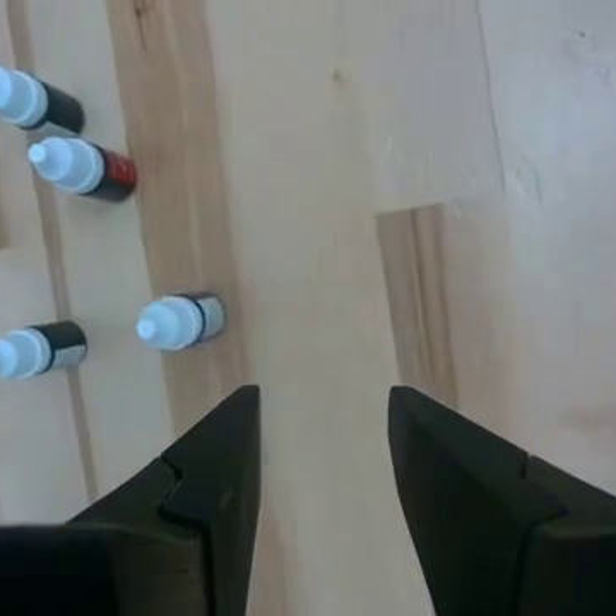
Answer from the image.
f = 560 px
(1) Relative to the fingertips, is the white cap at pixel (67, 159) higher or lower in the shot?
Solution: In the shot, the white cap at pixel (67, 159) appears higher than the fingertips.
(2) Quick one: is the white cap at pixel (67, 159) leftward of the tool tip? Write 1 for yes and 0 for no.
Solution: 1
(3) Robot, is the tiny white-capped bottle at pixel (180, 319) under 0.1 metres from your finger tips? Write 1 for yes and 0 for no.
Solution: 1
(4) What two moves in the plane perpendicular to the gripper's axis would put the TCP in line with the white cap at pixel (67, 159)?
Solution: Go 7.7 centimetres to the left and 3.8 centimetres up.
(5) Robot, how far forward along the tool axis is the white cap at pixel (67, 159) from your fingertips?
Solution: I'd say 8.9 centimetres.
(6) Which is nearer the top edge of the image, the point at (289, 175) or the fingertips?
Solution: The point at (289, 175) is closer to the top edge than the fingertips.
